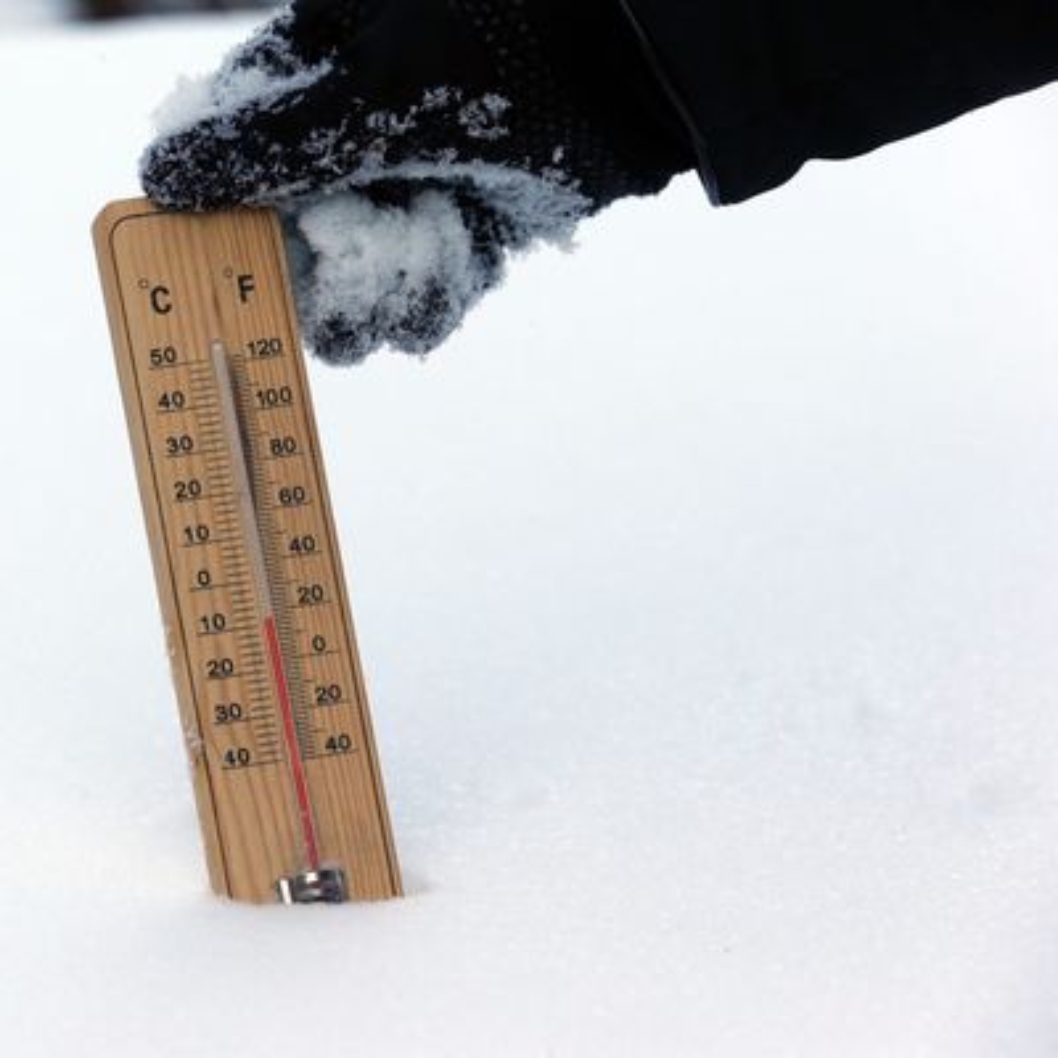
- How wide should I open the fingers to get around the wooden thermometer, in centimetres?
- I'd put it at 4.5 centimetres.
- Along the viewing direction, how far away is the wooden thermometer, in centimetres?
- I'd say 68.5 centimetres.
